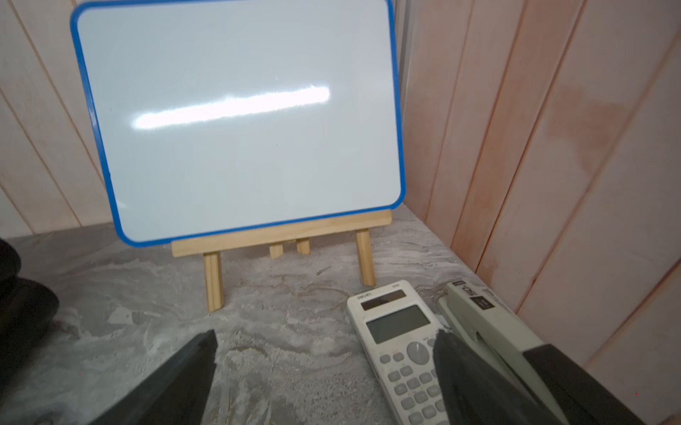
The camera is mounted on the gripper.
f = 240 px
<question>Say whether the arm needs to shift left or right to align with the calculator.</question>
<answer>Right.</answer>
<question>After going 60 mm forward, am I still short of the calculator?</question>
<answer>Yes.</answer>
